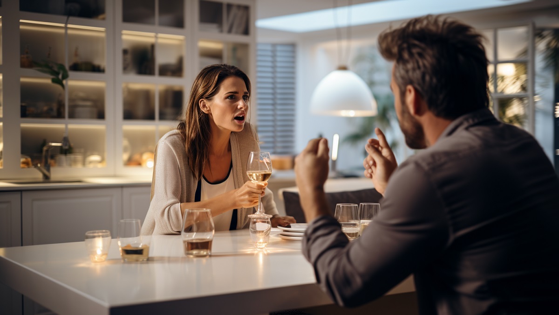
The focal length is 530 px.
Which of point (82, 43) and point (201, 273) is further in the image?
point (82, 43)

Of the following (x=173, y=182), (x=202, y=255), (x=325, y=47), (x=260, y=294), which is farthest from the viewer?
(x=325, y=47)

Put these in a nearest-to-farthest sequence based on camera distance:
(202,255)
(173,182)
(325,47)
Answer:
1. (202,255)
2. (173,182)
3. (325,47)

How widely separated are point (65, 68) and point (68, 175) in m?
0.79

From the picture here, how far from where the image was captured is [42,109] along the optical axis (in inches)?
152

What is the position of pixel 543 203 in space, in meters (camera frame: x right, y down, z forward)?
(0.49, 0.09, 0.98)

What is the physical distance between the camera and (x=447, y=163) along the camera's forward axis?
0.96 metres

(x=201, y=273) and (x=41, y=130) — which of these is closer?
(x=201, y=273)

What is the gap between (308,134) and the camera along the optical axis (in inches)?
277

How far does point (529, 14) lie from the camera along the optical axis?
514 centimetres

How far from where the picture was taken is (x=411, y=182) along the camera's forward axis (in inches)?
37.6

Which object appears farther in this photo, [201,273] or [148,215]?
[148,215]

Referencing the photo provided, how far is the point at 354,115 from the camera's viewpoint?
468 cm

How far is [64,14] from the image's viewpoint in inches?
155

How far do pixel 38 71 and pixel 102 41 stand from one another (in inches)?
22.4

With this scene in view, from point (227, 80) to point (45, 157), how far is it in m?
2.07

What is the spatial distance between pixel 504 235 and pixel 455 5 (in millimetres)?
5214

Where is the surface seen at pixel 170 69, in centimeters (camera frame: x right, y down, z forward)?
(-92, -74, 445)

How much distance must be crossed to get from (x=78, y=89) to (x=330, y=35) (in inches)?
139

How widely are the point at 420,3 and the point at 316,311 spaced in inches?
179

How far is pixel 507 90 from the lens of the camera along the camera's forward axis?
5188 millimetres

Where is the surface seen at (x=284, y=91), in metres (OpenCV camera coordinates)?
(0.06, -0.88, 6.99)

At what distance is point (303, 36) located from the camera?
6793 millimetres
